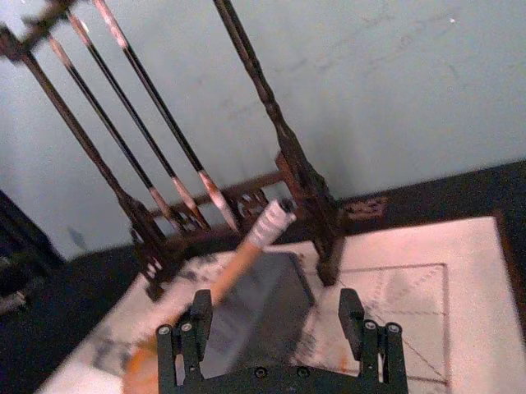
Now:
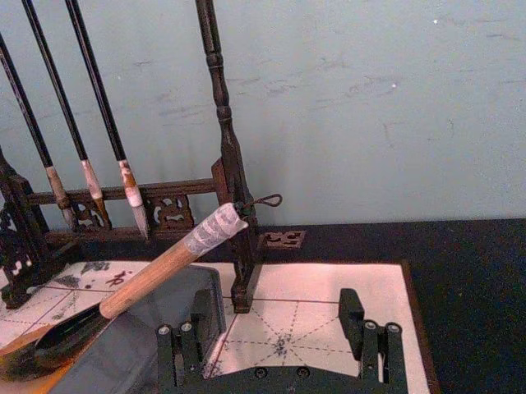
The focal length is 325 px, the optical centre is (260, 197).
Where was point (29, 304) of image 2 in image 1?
[165, 297]
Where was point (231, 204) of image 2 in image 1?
[277, 202]
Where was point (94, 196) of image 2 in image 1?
[189, 205]
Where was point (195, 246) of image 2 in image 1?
[258, 241]
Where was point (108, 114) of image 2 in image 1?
[178, 133]
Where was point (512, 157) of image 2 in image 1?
out of view
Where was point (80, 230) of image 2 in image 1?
[187, 234]
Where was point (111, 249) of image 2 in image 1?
[215, 244]
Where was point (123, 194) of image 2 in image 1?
[210, 199]
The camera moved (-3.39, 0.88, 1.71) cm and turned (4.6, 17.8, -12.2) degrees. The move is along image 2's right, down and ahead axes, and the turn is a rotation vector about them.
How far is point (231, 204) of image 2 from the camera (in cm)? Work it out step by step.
In image 1: (277, 202)
Lens distortion: small
Without the rotation = (277, 202) rotated by (-4.6, -17.8, 12.2) degrees = (170, 221)
Shift in x = 170 - 231 = -61 px
Pixels from centre = 170 - 260 = -90 px
Depth = (focal length * move right - pixels from centre * move ahead) / shift = (325 * (-3.39) - (-90) * 1.71) / (-61) = (-1101.75 - (-153.9)) / (-61) = -947.85 / (-61) = 15.5 cm
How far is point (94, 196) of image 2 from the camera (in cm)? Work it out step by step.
In image 1: (189, 205)
Lens distortion: small
Without the rotation = (189, 205) rotated by (-4.6, -17.8, 12.2) degrees = (69, 205)
Shift in x = 69 - 94 = -25 px
Pixels from centre = 69 - 260 = -191 px
Depth = (focal length * move right - pixels from centre * move ahead) / shift = (325 * (-3.39) - (-191) * 1.71) / (-25) = (-1101.75 - (-326.61)) / (-25) = -775.14 / (-25) = 31.0 cm
